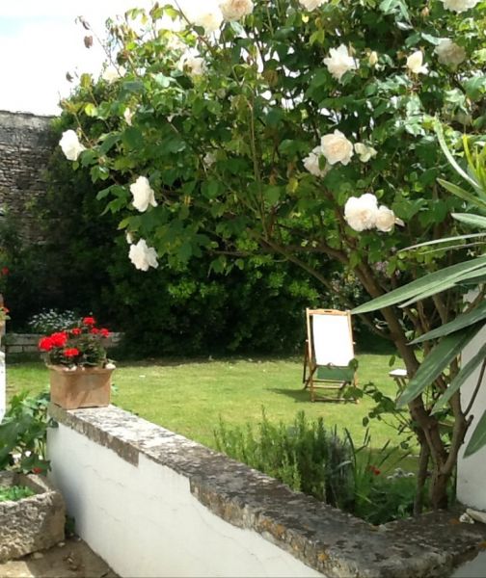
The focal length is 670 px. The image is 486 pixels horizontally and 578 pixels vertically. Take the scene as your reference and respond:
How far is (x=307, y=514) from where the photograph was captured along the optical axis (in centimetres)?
206

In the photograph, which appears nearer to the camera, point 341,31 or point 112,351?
point 341,31

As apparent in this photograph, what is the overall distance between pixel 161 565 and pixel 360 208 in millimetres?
1652

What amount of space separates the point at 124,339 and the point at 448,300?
8145mm

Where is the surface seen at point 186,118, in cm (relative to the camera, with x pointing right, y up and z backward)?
(-18, 55, -217)

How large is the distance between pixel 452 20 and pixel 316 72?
47 centimetres

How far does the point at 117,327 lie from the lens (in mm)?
10312

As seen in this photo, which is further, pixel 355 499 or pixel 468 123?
pixel 355 499

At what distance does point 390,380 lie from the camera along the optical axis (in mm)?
8273

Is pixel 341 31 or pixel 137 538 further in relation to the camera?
pixel 137 538

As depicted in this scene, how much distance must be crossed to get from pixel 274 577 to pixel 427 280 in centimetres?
102

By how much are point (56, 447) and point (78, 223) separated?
7.05m

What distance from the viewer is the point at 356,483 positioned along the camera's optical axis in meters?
2.89

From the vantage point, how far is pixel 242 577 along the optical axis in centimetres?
210

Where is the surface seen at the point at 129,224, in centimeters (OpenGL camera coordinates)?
(-40, 23, -238)

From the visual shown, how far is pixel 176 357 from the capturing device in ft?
33.0

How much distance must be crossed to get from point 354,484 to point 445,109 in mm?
1606

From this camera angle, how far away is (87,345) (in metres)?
3.59

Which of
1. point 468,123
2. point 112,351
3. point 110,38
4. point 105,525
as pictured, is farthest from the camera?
point 112,351

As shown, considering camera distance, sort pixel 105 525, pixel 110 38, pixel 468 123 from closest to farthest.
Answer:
1. pixel 468 123
2. pixel 110 38
3. pixel 105 525

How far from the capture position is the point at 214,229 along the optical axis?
2.74 m

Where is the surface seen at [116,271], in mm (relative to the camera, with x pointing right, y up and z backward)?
(-1830, 258, -9672)

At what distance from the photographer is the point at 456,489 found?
2.29 meters
